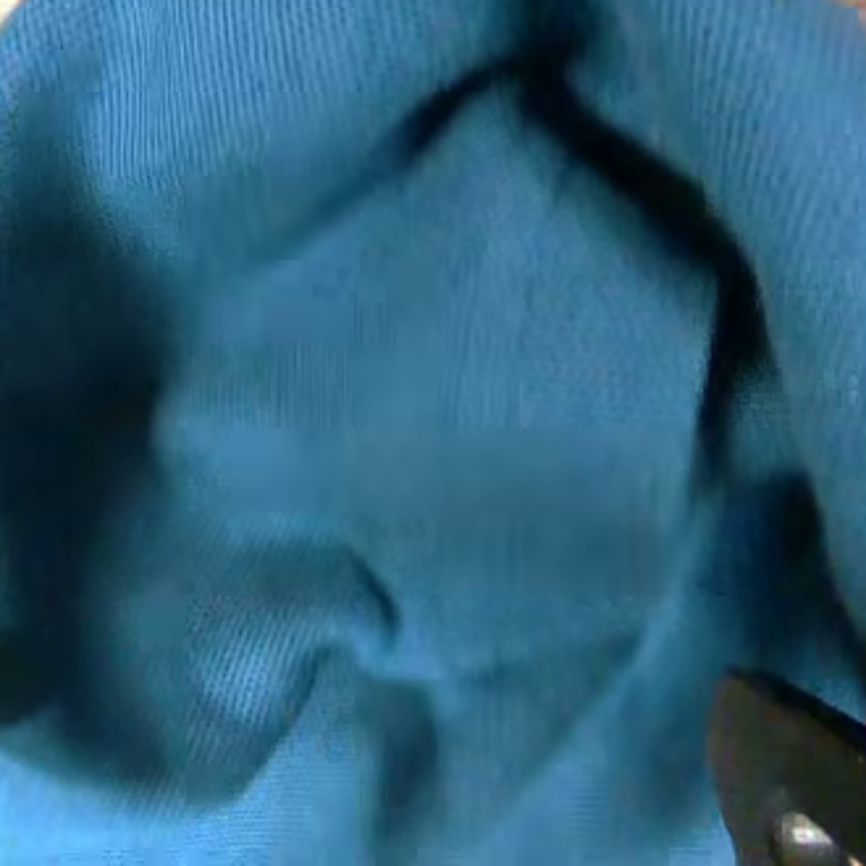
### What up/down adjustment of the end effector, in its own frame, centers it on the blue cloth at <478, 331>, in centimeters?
3.5 cm up

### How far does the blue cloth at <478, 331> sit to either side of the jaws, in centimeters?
1.6 cm right

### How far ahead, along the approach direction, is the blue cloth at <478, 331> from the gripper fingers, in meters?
about 0.024 m

